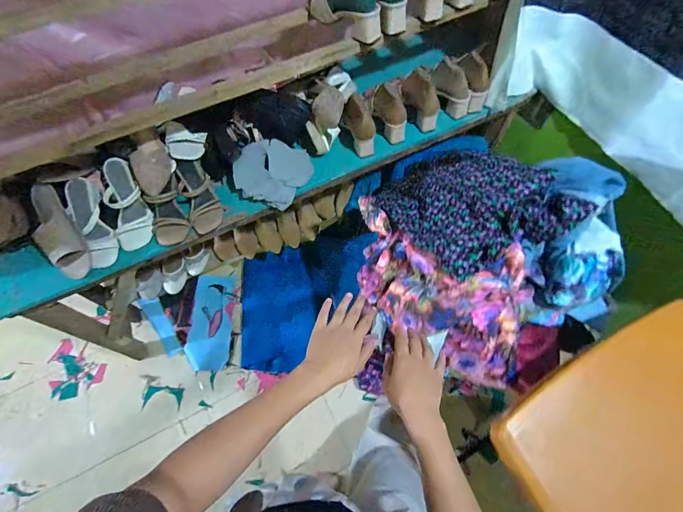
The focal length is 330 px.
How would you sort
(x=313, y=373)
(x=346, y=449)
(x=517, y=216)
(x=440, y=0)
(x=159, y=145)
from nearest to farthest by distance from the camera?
(x=313, y=373) → (x=517, y=216) → (x=440, y=0) → (x=159, y=145) → (x=346, y=449)

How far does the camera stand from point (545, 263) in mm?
683

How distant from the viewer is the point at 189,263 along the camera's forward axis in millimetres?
1159

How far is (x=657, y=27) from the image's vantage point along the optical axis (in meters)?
0.72

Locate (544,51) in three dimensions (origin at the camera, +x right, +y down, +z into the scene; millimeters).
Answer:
(563, -568, 914)

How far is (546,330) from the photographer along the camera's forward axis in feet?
2.34

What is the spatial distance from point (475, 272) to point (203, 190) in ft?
2.22

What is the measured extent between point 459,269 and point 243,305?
96.8cm

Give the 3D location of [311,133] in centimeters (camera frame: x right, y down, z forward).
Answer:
(-7.9, -32.1, 86.4)

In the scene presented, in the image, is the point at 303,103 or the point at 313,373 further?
the point at 303,103

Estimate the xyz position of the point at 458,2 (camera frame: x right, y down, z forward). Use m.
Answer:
(0.271, -0.586, 0.760)

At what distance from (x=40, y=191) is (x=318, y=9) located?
790 millimetres

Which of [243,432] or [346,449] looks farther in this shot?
[346,449]

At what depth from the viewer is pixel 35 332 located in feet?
4.14

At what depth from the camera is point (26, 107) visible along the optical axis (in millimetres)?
743

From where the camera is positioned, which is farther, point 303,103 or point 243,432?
point 303,103

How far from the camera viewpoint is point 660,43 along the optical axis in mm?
724

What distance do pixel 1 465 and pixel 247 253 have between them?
109.1cm

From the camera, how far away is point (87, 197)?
2.589 feet

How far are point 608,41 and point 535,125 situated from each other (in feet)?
0.91

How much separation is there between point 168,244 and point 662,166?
4.022 ft

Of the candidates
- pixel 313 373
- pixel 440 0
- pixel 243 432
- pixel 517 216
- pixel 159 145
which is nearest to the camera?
pixel 243 432

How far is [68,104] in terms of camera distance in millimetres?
789
